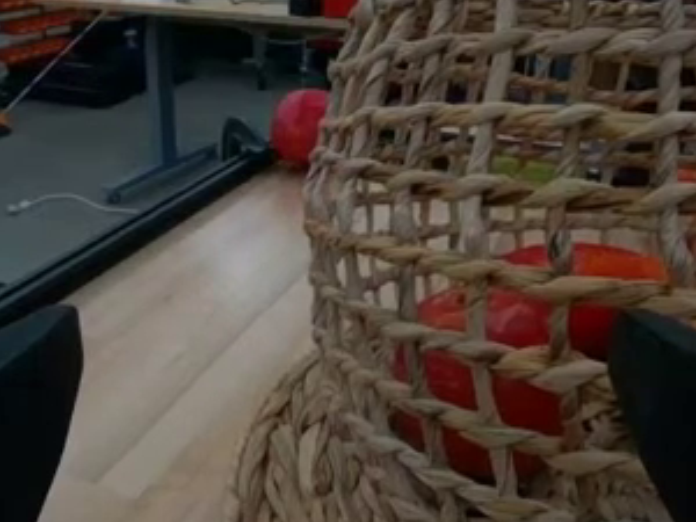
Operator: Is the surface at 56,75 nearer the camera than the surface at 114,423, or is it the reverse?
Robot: The surface at 114,423.
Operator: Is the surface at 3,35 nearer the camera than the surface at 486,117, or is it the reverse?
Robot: The surface at 486,117.
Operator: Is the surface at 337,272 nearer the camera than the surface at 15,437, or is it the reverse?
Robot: The surface at 15,437.
